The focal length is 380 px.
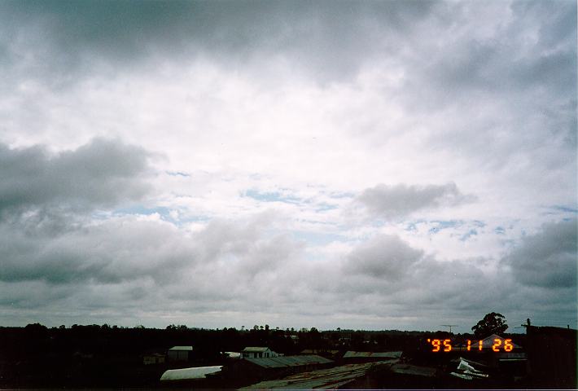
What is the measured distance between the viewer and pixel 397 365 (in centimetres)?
4244

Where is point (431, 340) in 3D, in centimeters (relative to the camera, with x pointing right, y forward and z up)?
(1280, 3438, -1302)

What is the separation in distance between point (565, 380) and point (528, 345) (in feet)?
16.5

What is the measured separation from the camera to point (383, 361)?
74500 mm

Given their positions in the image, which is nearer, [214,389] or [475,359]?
[214,389]

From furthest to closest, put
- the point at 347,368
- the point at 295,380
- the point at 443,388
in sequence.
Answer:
1. the point at 347,368
2. the point at 295,380
3. the point at 443,388

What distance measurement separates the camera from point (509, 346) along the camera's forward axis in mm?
30609

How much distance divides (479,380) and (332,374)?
51.3 ft

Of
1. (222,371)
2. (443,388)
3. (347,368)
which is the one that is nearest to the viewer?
(443,388)

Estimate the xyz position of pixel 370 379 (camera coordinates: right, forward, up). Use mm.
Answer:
(7312, 34281, -16407)

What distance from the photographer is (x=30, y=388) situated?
191 feet

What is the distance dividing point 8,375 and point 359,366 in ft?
221

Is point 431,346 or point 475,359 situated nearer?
point 431,346

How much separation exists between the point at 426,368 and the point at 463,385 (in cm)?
472

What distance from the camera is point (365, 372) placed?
137 feet

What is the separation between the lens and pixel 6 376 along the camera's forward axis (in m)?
73.1

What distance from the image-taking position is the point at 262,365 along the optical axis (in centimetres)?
6016

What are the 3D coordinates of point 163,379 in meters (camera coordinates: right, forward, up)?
(-22.05, 67.25, -32.19)

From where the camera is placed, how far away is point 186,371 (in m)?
70.7

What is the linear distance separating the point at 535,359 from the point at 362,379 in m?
18.1

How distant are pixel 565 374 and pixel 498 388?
6635mm

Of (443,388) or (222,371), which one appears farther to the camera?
(222,371)

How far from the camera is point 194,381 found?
2608 inches
